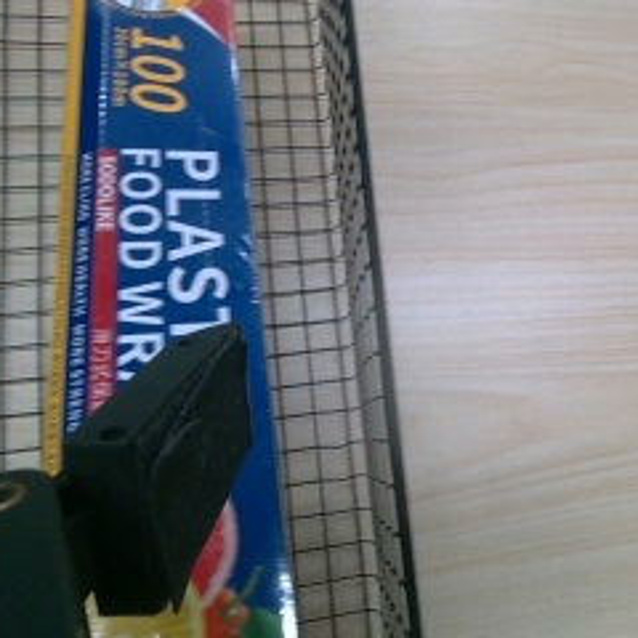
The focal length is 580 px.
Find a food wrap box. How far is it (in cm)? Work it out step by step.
Pixel: (155, 275)
Endpoints: (56, 331), (260, 309)
Size in the image = sqrt((260 - 56)^2 + (331 - 309)^2) = 205 px
Physical size: about 4.8 cm
Distance from the camera = focal length * physical size / size in the image = 580 * 4.8 / 205 = 13.6 cm
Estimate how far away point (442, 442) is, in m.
0.25
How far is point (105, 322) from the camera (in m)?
0.14
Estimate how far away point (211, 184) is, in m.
0.16
